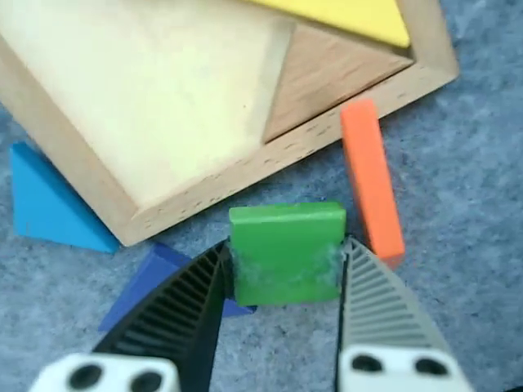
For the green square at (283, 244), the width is 3.4 cm.
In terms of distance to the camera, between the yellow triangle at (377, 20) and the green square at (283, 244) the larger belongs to the green square.
